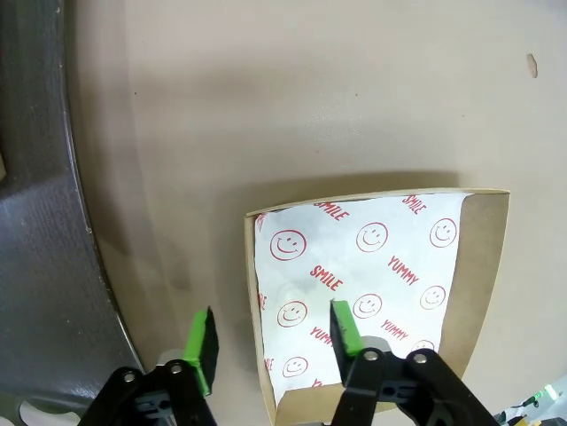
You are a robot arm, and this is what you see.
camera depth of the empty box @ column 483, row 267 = 6.2in
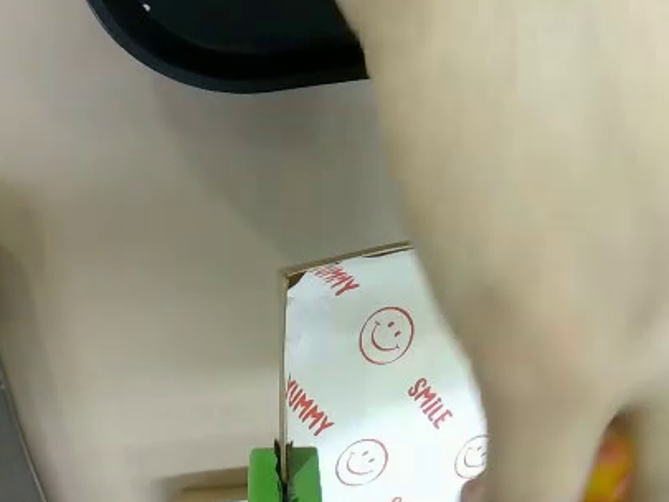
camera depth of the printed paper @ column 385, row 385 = 6.5in
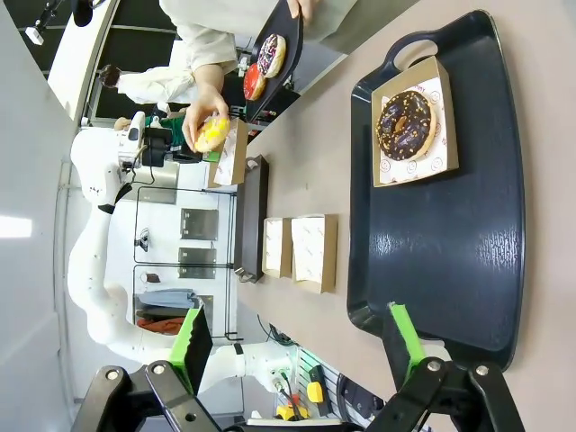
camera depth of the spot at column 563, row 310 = 8.2in
